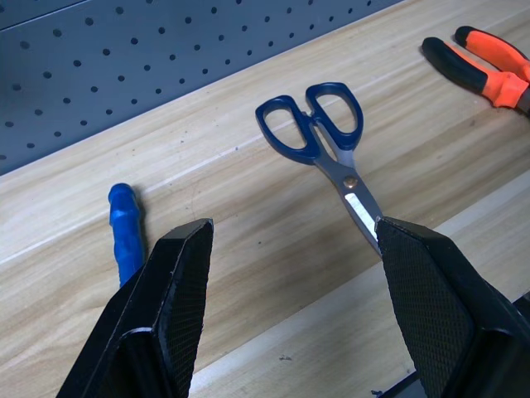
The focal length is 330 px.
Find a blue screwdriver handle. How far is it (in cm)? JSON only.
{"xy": [124, 220], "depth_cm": 21.4}
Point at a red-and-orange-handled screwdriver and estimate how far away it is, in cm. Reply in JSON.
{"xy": [505, 87], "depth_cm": 23.7}
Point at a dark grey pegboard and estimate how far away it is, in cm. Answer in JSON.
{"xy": [89, 64], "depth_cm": 26.1}
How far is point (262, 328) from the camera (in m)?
0.180
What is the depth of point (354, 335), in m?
0.171
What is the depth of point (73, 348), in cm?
18.8
